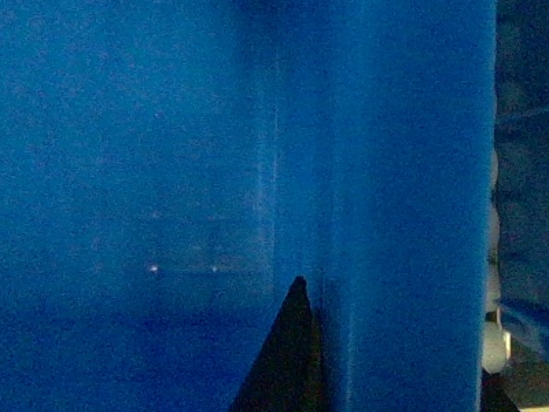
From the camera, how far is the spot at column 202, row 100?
219 millimetres
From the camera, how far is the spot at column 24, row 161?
217 millimetres
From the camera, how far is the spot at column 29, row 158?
217 millimetres
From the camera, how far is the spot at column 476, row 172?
64 millimetres
